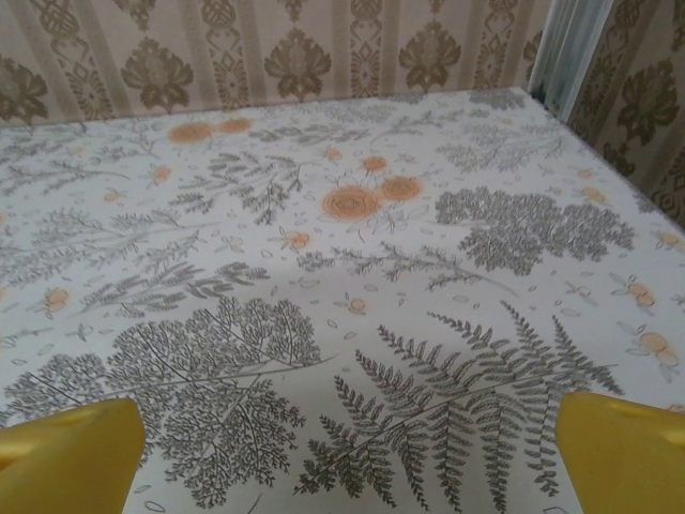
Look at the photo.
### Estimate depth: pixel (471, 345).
The depth is 217 millimeters.

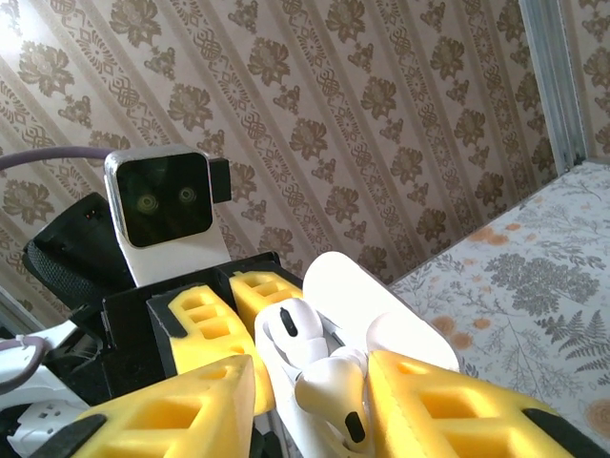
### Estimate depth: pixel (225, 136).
The depth is 601 millimeters.

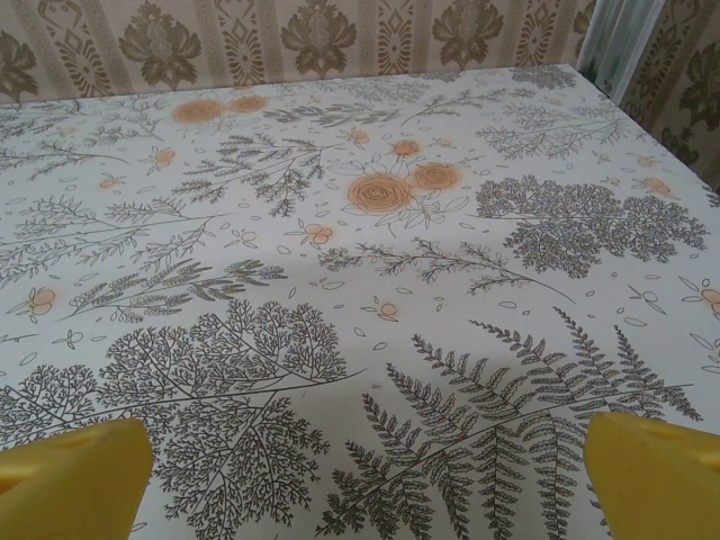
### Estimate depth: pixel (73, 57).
The depth is 386 millimeters.

